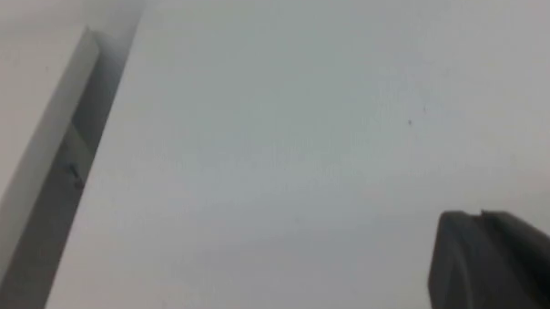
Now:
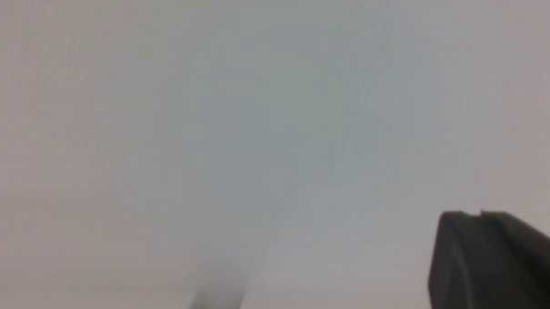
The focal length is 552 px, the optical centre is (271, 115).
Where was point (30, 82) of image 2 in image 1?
out of view
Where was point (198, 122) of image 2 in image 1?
out of view
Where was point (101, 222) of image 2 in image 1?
out of view
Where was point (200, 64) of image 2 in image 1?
out of view
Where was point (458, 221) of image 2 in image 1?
on the gripper
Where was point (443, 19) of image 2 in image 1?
out of view
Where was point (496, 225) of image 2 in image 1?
on the gripper
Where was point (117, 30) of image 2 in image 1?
out of view
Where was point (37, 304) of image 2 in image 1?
out of view
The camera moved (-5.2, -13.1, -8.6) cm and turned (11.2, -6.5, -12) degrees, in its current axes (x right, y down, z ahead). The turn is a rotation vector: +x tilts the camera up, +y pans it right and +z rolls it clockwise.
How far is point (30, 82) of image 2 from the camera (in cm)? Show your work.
In image 1: out of view, so can't triangulate
Depth by eye ≈ 52.0 cm
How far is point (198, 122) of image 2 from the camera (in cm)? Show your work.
In image 1: out of view, so can't triangulate
Depth by eye ≈ 52.9 cm
